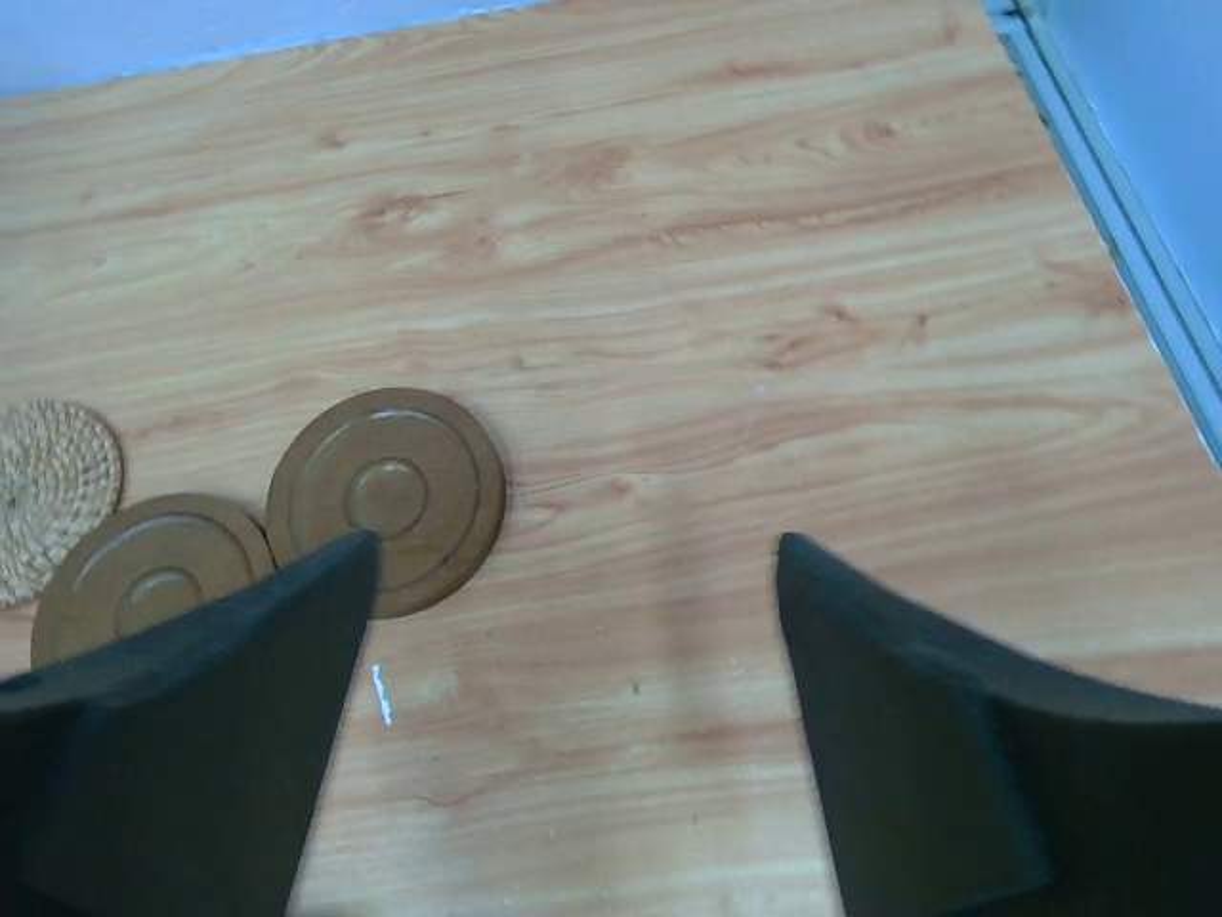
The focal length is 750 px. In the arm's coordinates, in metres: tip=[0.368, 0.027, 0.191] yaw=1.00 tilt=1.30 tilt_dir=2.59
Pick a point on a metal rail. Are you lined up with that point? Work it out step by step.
Metal rail: at (1127, 230)
Going straight down, the gripper lands at: (622, 679)
Gap right in the picture ≈ 0.276 m
Gap up in the picture ≈ 0.232 m
Picture right, in the arm's axes = (cos(yaw), sin(yaw)) = (cos(1.00), sin(1.00)) = (0.540, 0.841)
Picture up, in the arm's axes = (-sin(yaw), cos(yaw)) = (-0.841, 0.540)
Move = gap right × picture right + gap up × picture up = 0.276 × (0.540, 0.841) + 0.232 × (-0.841, 0.540) = (-0.046, 0.357) m
New position = tip + move = (0.368, 0.027) + (-0.046, 0.357) = (0.322, 0.384) m
Distance to move = √((-0.046)² + 0.357²) = 0.360 m
Lined up (within 0.02 m)? 0.360 ≥ 0.02, so no
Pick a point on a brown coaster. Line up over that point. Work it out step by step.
Brown coaster: at (392, 488)
Going straight down, the gripper lands at: (622, 679)
Gap right in the picture ≈ -0.104 m
Gap up in the picture ≈ 0.084 m
Picture right, in the arm's axes = (cos(yaw), sin(yaw)) = (cos(1.00), sin(1.00)) = (0.540, 0.841)
Picture up, in the arm's axes = (-sin(yaw), cos(yaw)) = (-0.841, 0.540)
Move = gap right × picture right + gap up × picture up = -0.104 × (0.540, 0.841) + 0.084 × (-0.841, 0.540) = (-0.127, -0.042) m
New position = tip + move = (0.368, 0.027) + (-0.127, -0.042) = (0.241, -0.015) m
Distance to move = √((-0.127)² + (-0.042)²) = 0.134 m
Lined up before moving (within 0.02 m)? 0.134 ≥ 0.02, so no
